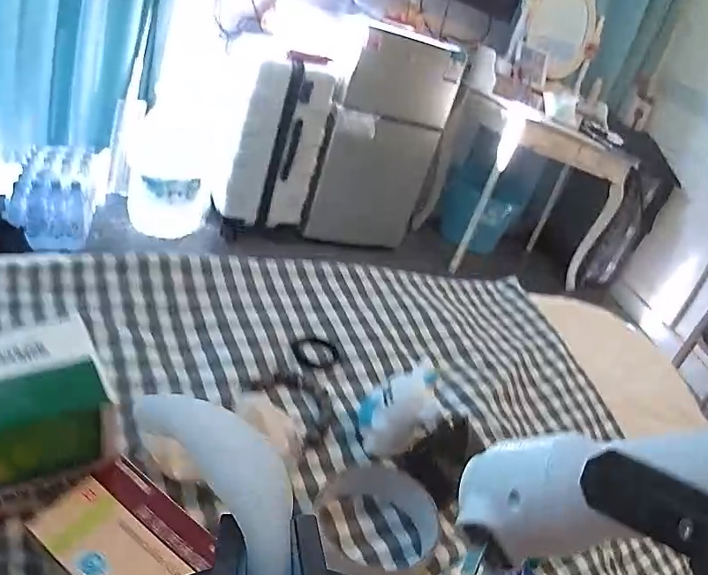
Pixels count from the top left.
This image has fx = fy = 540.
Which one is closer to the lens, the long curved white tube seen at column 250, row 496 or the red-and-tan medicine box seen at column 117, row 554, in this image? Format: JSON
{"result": "long curved white tube"}
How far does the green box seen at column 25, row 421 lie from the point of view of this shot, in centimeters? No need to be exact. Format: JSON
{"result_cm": 22}
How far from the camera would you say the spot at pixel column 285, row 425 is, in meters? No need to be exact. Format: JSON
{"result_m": 0.32}
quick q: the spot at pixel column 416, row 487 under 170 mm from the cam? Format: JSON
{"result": false}
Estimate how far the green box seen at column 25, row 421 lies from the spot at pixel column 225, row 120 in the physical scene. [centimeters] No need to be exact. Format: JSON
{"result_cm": 159}
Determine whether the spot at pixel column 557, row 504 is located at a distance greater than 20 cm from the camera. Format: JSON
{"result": false}
